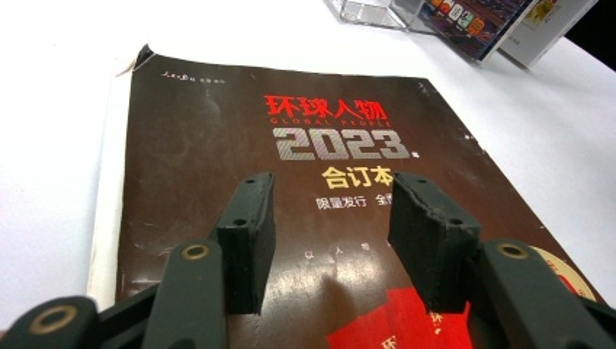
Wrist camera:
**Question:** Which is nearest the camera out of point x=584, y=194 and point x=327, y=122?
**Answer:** point x=327, y=122

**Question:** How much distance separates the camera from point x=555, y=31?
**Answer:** about 31.3 cm

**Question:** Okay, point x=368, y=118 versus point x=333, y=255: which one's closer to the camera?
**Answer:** point x=333, y=255

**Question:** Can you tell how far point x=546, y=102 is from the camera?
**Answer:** about 30.8 cm

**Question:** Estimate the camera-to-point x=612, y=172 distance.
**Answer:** about 25.4 cm

